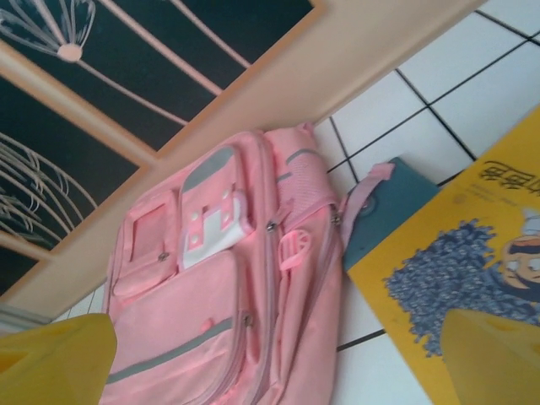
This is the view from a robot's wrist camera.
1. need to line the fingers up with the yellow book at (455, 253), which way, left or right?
Right.
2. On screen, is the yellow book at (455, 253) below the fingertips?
No.
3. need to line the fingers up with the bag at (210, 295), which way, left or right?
Left.
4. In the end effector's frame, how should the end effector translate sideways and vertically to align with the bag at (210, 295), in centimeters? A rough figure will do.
Left: 6 cm, down: 15 cm.
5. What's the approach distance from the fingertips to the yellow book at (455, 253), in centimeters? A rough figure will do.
13 cm.
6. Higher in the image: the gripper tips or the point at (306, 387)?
The gripper tips.
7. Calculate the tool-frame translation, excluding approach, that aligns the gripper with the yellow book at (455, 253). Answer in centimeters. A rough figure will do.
Right: 13 cm, down: 6 cm.
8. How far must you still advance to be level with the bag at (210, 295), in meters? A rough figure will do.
0.19 m.
